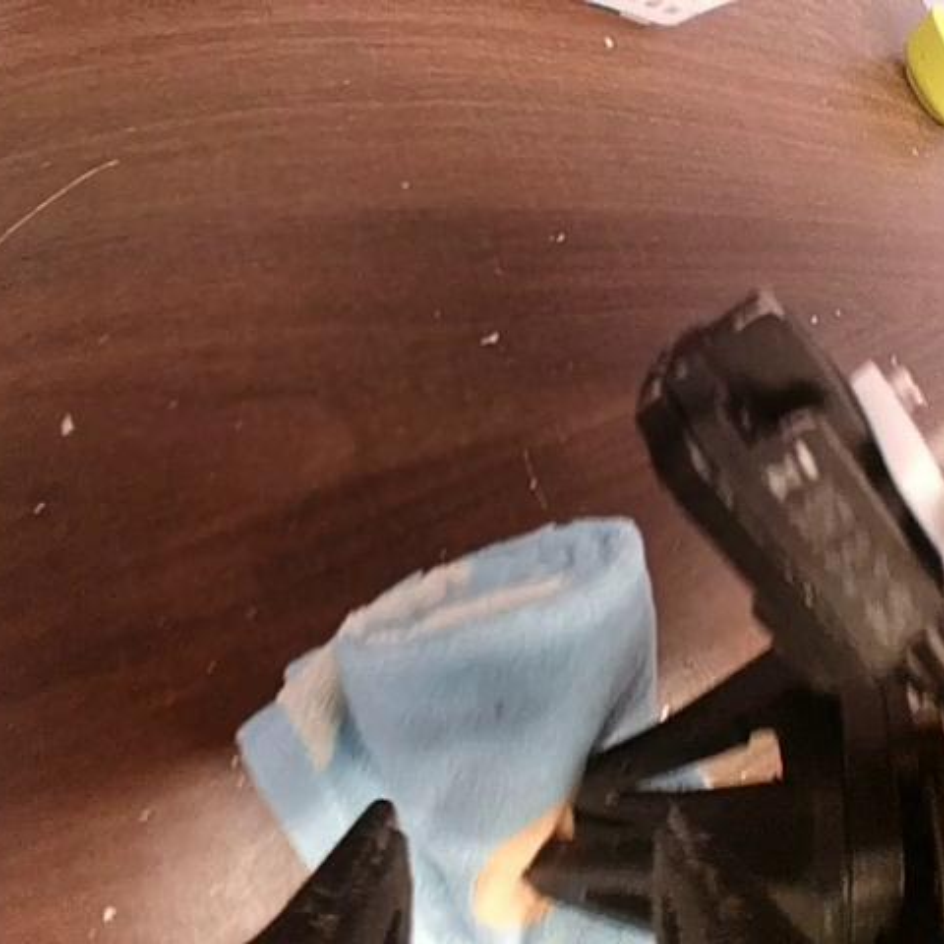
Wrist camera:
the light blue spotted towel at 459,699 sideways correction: 15 mm left
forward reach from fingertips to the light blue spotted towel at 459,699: 38 mm
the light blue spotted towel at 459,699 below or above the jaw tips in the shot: above
